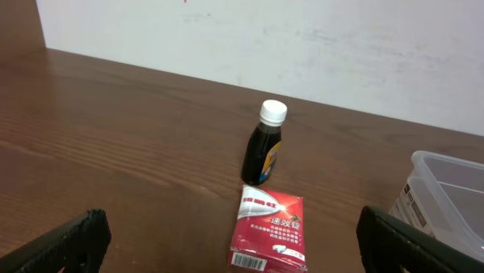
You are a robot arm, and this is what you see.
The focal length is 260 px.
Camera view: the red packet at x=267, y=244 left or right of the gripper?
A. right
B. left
A.
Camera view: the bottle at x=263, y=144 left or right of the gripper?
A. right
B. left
A.
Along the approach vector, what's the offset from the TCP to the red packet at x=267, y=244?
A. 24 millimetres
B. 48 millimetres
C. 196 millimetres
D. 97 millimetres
D.
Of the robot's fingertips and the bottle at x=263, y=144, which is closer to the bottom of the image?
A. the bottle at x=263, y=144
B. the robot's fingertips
B.
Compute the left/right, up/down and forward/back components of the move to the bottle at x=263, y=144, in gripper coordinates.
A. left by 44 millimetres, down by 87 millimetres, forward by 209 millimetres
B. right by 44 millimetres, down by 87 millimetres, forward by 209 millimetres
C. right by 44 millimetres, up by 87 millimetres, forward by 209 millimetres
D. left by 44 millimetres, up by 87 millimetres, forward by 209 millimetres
B.
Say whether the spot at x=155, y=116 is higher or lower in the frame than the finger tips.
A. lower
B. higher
B.
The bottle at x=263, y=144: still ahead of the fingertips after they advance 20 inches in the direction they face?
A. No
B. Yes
A.
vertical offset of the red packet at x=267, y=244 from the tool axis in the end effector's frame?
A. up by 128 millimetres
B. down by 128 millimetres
B.
